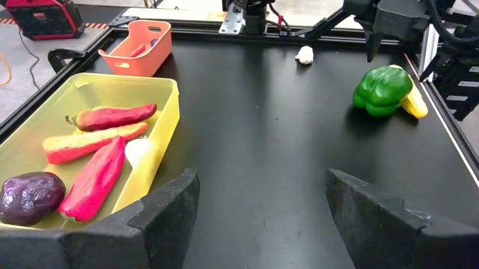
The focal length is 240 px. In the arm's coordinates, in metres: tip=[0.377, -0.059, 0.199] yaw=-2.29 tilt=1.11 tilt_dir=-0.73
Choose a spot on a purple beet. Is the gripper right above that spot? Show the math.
Purple beet: at (30, 196)
Spot straight below the gripper: below the picture
Offset right in the picture ≈ -0.248 m
Offset up in the picture ≈ 0.077 m
Picture right, in the arm's axes = (cos(yaw), sin(yaw)) = (cos(-2.29), sin(-2.29)) = (-0.659, -0.752)
Picture up, in the arm's axes = (-sin(yaw), cos(yaw)) = (0.752, -0.659)
Move = offset right × picture right + offset up × picture up = -0.248 × (-0.659, -0.752) + 0.077 × (0.752, -0.659) = (0.221, 0.136) m
Goal = tip + move = (0.377, -0.059) + (0.221, 0.136) = (0.598, 0.077) m
Distance to move = √(0.221² + 0.136²) = 0.259 m
Lined up (within 0.02 m)? 0.259 ≥ 0.02, so no
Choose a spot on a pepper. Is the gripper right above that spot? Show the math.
Pepper: at (382, 90)
Spot straight below the gripper: below the picture
Offset right in the picture ≈ 0.217 m
Offset up in the picture ≈ 0.255 m
Picture right, in the arm's axes = (cos(yaw), sin(yaw)) = (cos(-2.29), sin(-2.29)) = (-0.659, -0.752)
Picture up, in the arm's axes = (-sin(yaw), cos(yaw)) = (0.752, -0.659)
Move = offset right × picture right + offset up × picture up = 0.217 × (-0.659, -0.752) + 0.255 × (0.752, -0.659) = (0.049, -0.331) m
Goal = tip + move = (0.377, -0.059) + (0.049, -0.331) = (0.426, -0.390) m
Distance to move = √(0.049² + (-0.331)²) = 0.335 m
Lined up (within 0.02 m)? 0.335 ≥ 0.02, so no
